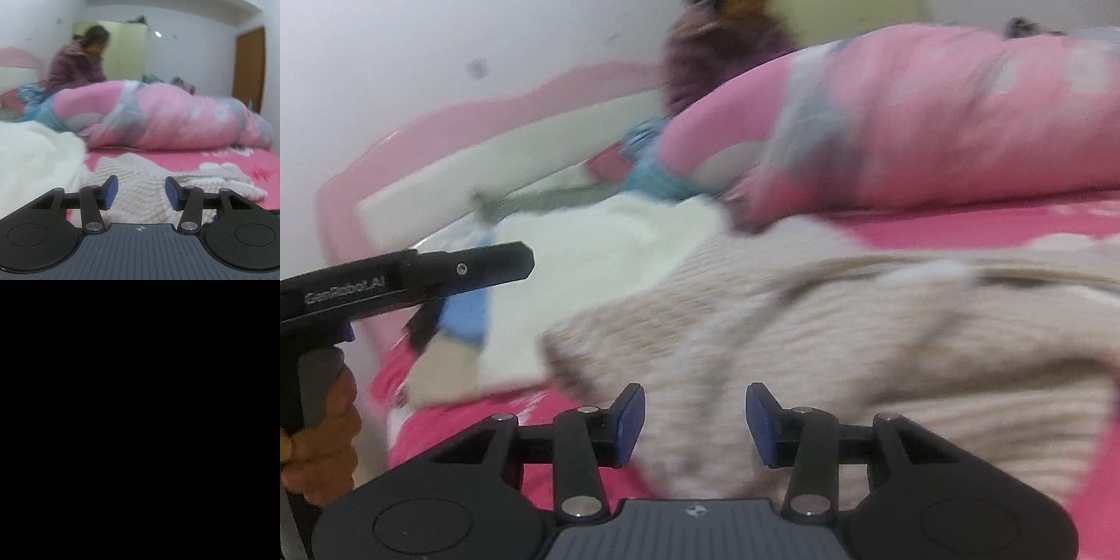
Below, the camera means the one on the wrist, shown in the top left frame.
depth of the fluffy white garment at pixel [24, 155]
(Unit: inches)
Its depth is about 13.2 inches.

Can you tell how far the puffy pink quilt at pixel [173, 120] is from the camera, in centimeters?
Around 62.2 centimeters.

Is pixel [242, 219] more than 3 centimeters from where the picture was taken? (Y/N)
Y

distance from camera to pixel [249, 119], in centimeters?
81.9 centimeters or so.

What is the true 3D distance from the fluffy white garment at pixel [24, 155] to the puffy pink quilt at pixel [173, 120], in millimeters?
527 millimeters

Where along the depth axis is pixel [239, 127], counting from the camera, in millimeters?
755 millimeters, roughly.

